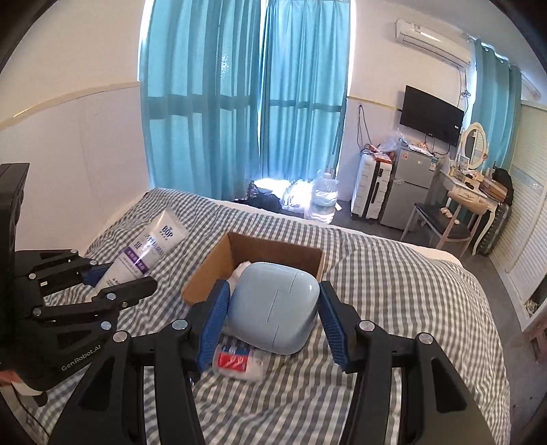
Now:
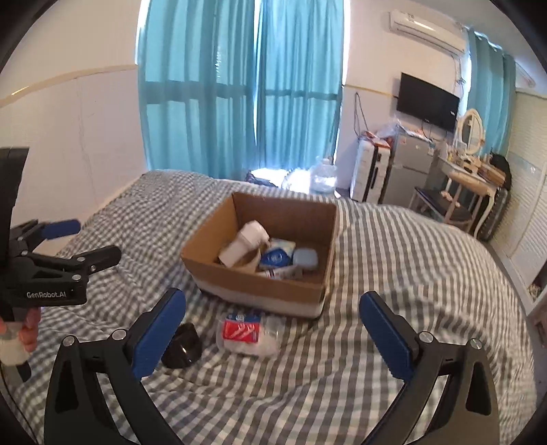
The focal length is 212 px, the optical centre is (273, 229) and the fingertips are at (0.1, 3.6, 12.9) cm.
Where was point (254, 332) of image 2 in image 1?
[243, 363]
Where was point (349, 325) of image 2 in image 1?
[324, 360]
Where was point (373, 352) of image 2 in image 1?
[340, 385]
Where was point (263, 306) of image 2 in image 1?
[252, 340]
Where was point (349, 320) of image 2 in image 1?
[324, 355]
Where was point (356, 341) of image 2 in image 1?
[327, 374]
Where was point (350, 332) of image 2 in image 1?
[323, 367]
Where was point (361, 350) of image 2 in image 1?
[330, 382]
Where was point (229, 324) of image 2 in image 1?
[223, 356]
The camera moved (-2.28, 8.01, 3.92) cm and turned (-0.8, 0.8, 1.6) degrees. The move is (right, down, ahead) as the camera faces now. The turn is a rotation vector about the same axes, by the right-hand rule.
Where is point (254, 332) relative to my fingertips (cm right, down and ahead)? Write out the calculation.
Match in image 1: (243, 363)
Lens distortion: too large to triangulate
Depth by eye ≈ 26.4 cm
Right of the camera ≈ -2.6 cm
Down from the camera ≈ 14.0 cm
From the fingertips = (right, down, depth) - fingertips = (-2.6, 14.0, 26.4) - (0.1, 3.6, 12.9) = (-2.7, 10.4, 13.5) cm
Is that point where the fingertips would close? no
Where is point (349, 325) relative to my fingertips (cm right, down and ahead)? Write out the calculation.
Match in image 1: (324, 360)
Lens distortion: too large to triangulate
Depth by eye ≈ 28.3 cm
Right of the camera ≈ 11.7 cm
Down from the camera ≈ 14.6 cm
From the fingertips = (right, down, depth) - fingertips = (11.7, 14.6, 28.3) - (0.1, 3.6, 12.9) = (11.6, 11.0, 15.4) cm
Is that point where the fingertips would close? no
